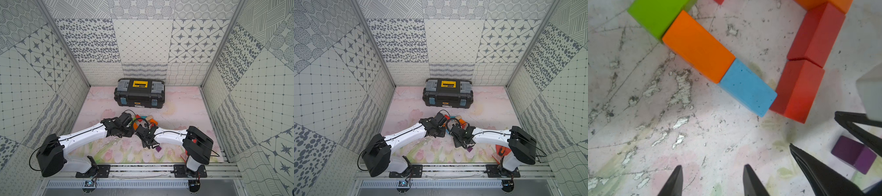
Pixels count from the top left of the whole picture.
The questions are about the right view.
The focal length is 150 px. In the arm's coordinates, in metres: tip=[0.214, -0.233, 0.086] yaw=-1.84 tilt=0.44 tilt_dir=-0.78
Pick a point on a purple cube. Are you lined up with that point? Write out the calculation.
Purple cube: pixel (854, 154)
Spot straight below the gripper: (698, 132)
Offset right in the picture ≈ 0.198 m
Offset up in the picture ≈ -0.036 m
Picture right, in the arm's axes = (cos(yaw), sin(yaw)) = (cos(-1.84), sin(-1.84)) = (-0.266, -0.964)
Picture up, in the arm's axes = (-sin(yaw), cos(yaw)) = (0.964, -0.266)
Move = offset right × picture right + offset up × picture up = 0.198 × (-0.266, -0.964) + (-0.036) × (0.964, -0.266) = (-0.087, -0.181) m
New position = tip + move = (0.214, -0.233) + (-0.087, -0.181) = (0.127, -0.414) m
Distance to move = √((-0.087)² + (-0.181)²) = 0.201 m
Lined up (within 0.02 m)? 0.201 ≥ 0.02, so no
